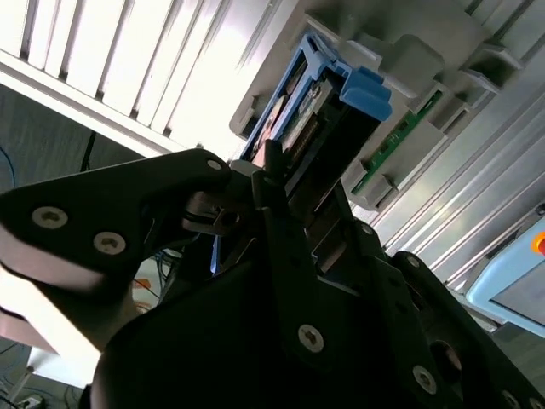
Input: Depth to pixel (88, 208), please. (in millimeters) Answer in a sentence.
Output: Pixel (88, 208) lies at roughly 76 mm from the camera.
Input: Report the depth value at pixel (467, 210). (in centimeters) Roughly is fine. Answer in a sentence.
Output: The z-distance from the camera to pixel (467, 210) is 42 cm.
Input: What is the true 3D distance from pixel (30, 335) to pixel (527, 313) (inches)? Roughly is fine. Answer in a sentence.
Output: Pixel (30, 335) and pixel (527, 313) sit about 23 in from each other.
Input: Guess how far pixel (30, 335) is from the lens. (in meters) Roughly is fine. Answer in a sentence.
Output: Seen from the camera, pixel (30, 335) lies at a depth of 0.08 m.
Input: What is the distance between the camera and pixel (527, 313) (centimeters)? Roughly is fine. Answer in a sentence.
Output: The z-distance from the camera to pixel (527, 313) is 47 cm.
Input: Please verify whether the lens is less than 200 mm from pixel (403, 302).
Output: yes
